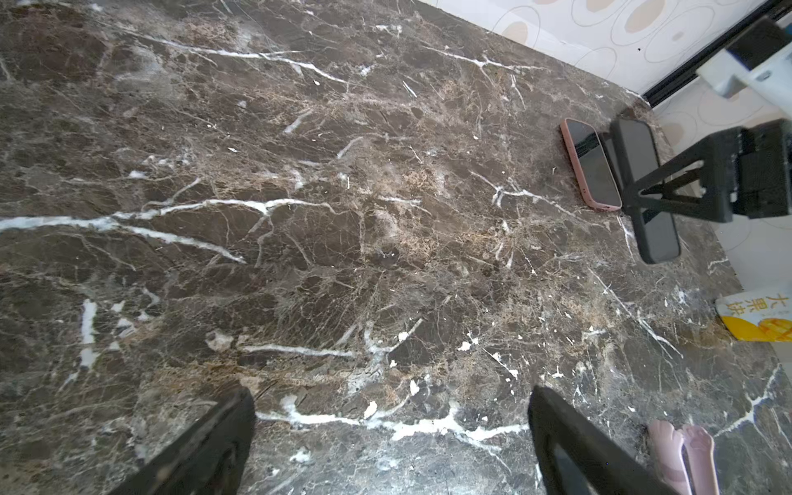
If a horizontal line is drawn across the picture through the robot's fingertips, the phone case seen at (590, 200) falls above it.
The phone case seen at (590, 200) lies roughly 44 centimetres from the fingertips.
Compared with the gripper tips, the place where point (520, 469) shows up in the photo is lower.
